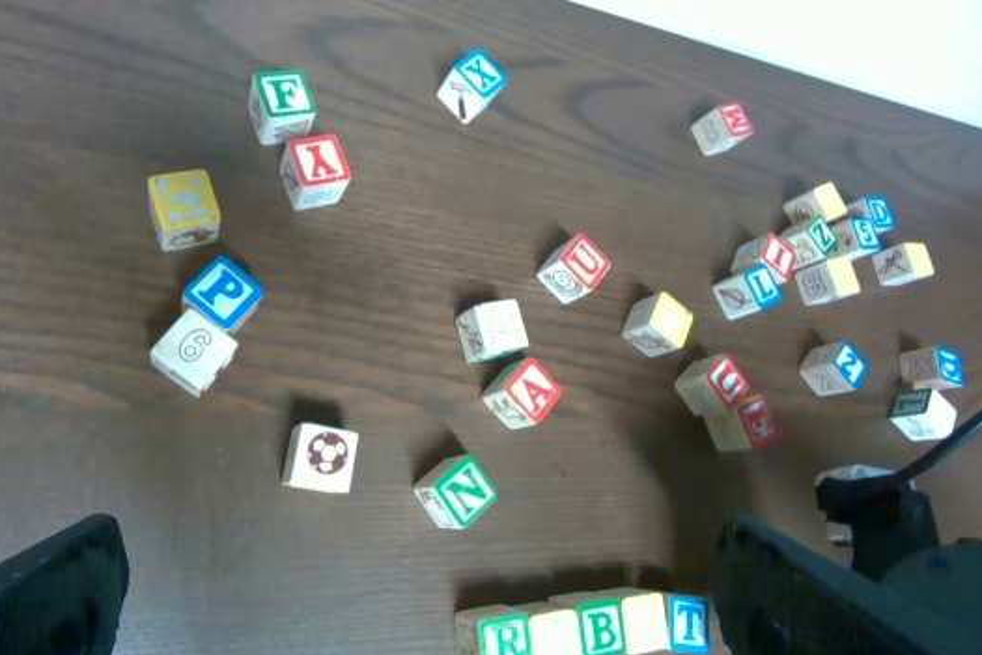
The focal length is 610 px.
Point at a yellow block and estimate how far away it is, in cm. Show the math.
Position in the image: (182, 198)
Opposite edges: (154, 204), (213, 195)
Span in pixels = √((213 − 154)² + (204 − 195)²) = 60 px
Real span ≈ 2.9 cm
Distance = focal length × real span / span in pixels = 610 × 2.9 / 60 = 29.5 cm
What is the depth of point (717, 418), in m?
0.426
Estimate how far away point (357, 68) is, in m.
0.410
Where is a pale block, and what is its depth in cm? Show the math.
Position in the image: (323, 446)
Opposite edges: (288, 453), (354, 464)
Span in pixels = √((354 − 288)² + (464 − 453)²) = 67 px
Real span ≈ 3.4 cm
Distance = focal length × real span / span in pixels = 610 × 3.4 / 67 = 31.0 cm
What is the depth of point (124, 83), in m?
0.349
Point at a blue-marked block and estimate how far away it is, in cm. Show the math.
Position in the image: (224, 292)
Opposite edges: (199, 274), (249, 316)
Span in pixels = √((249 − 199)² + (316 − 274)²) = 65 px
Real span ≈ 3.2 cm
Distance = focal length × real span / span in pixels = 610 × 3.2 / 65 = 30.0 cm
